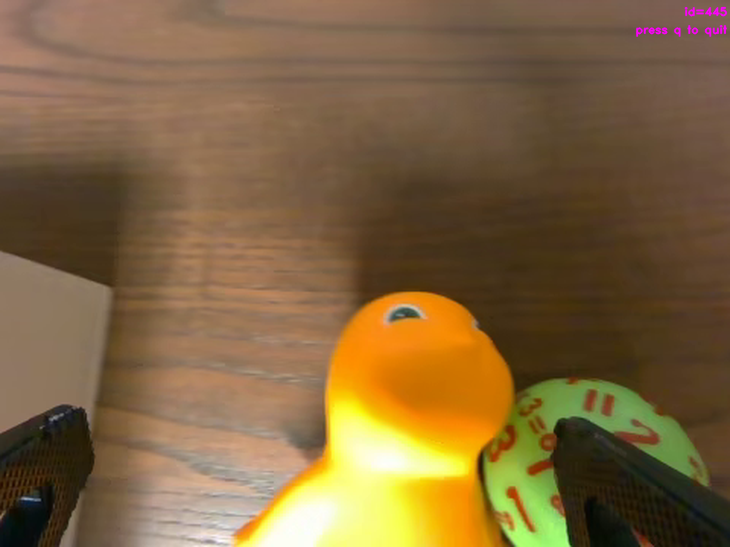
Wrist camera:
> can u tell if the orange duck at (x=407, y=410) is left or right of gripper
right
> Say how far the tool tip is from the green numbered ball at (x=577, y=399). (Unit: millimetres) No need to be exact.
100 mm
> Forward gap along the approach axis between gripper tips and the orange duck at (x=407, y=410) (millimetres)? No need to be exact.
46 mm
